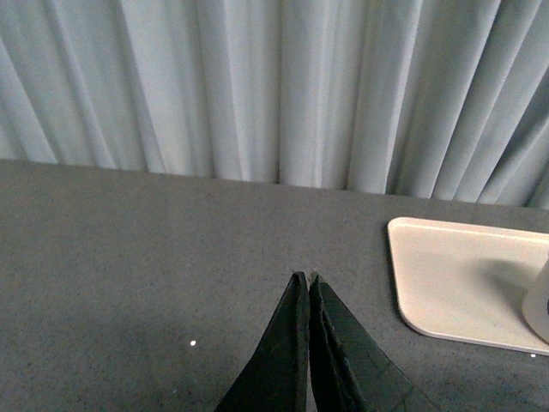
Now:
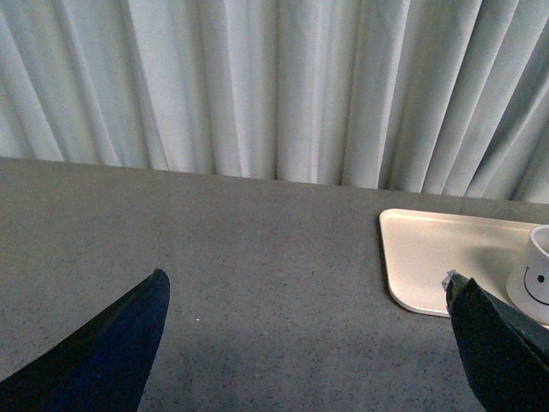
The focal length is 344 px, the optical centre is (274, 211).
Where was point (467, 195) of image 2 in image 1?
[479, 201]
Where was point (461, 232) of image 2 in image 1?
[474, 243]
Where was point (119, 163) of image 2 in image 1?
[114, 165]
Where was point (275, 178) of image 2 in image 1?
[277, 182]
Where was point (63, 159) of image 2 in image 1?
[56, 160]
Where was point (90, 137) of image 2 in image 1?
[84, 139]
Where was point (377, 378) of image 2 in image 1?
out of view
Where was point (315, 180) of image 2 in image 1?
[319, 184]
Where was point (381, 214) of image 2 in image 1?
[389, 223]
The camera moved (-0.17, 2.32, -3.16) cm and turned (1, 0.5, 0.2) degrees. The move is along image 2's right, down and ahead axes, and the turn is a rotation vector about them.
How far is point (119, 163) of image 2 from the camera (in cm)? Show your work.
Same point in image 1: (114, 165)
Lens distortion: small
With the camera's turn undone = (114, 165) rotated by (-1, -0.5, -0.2) degrees = (111, 171)
Shift in x = 111 - 119 = -8 px, too small to triangulate
Depth ≈ 75.0 cm
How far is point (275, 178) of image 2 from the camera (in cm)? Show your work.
Same point in image 1: (277, 182)
Lens distortion: small
With the camera's turn undone = (277, 182) rotated by (-1, -0.5, -0.2) degrees = (274, 188)
Shift in y = 188 - 178 = 10 px
Pixels from centre = 188 - 211 = -23 px
Depth = (focal length × move down - pixels from centre × move ahead) / shift = (344 × 2.32 - (-23) × (-3.16)) / 10 = (798.08 - 72.68) / 10 = 725.4 / 10 = 72.5 cm
